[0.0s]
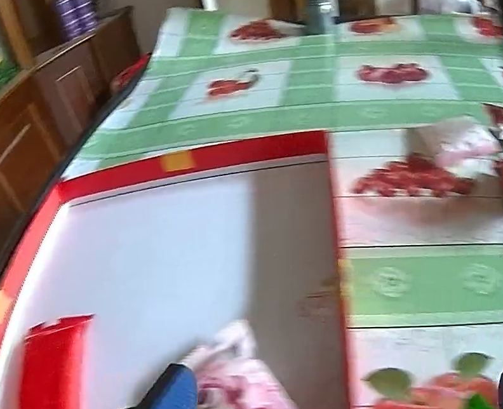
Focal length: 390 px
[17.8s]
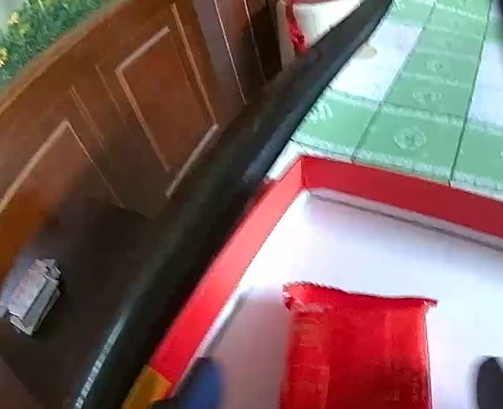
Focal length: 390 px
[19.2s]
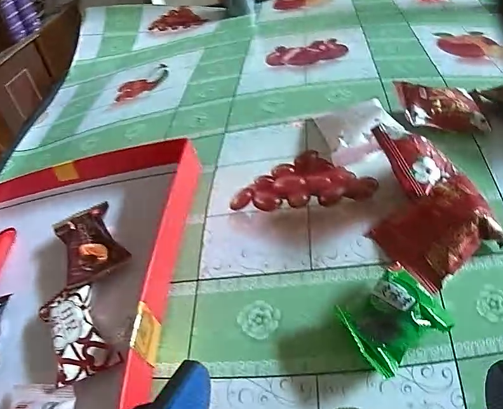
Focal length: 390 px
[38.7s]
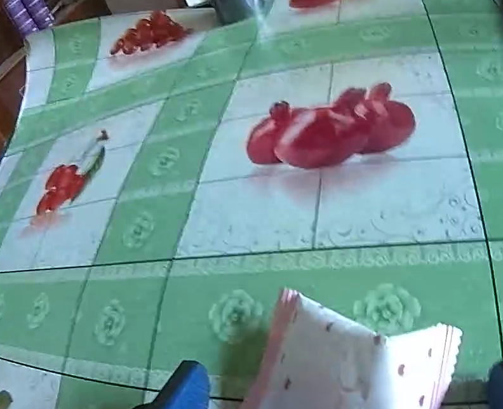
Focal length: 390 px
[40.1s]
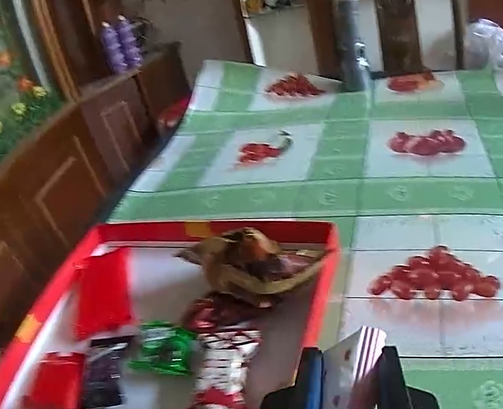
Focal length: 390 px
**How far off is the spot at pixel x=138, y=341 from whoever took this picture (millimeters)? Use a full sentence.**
The distance between the camera and the spot at pixel x=138, y=341 comes out to 265 millimeters.

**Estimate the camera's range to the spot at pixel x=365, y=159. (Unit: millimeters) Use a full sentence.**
Looking through the camera, the spot at pixel x=365, y=159 is about 407 millimeters away.

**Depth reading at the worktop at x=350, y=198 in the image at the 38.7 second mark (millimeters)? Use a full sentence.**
The camera sees the worktop at x=350, y=198 in the image at the 38.7 second mark at a depth of 161 millimeters.

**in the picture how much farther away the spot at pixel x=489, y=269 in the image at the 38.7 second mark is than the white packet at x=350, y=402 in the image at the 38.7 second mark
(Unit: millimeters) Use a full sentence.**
The spot at pixel x=489, y=269 in the image at the 38.7 second mark is more remote from the camera than the white packet at x=350, y=402 in the image at the 38.7 second mark by 24 millimeters.

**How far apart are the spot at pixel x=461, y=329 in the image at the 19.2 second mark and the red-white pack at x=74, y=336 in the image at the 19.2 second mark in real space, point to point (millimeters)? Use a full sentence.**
The distance from the spot at pixel x=461, y=329 in the image at the 19.2 second mark to the red-white pack at x=74, y=336 in the image at the 19.2 second mark is 202 millimeters.

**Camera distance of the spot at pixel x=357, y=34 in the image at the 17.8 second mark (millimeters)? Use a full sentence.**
Seen from the camera, the spot at pixel x=357, y=34 in the image at the 17.8 second mark lies at a depth of 323 millimeters.

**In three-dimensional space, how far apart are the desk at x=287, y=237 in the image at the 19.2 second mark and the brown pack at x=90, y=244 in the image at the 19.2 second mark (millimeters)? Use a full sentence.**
The 3D distance between the desk at x=287, y=237 in the image at the 19.2 second mark and the brown pack at x=90, y=244 in the image at the 19.2 second mark comes to 127 millimeters.

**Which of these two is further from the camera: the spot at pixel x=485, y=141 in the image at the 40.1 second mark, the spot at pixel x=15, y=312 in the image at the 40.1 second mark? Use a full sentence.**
For the spot at pixel x=485, y=141 in the image at the 40.1 second mark versus the spot at pixel x=15, y=312 in the image at the 40.1 second mark, the deeper object is the spot at pixel x=15, y=312 in the image at the 40.1 second mark.

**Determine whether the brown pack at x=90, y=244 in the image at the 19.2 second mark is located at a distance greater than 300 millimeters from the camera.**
no

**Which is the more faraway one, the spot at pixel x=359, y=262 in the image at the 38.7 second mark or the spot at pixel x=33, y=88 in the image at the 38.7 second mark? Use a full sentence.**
Looking at the spot at pixel x=359, y=262 in the image at the 38.7 second mark and the spot at pixel x=33, y=88 in the image at the 38.7 second mark, the one further back is the spot at pixel x=33, y=88 in the image at the 38.7 second mark.

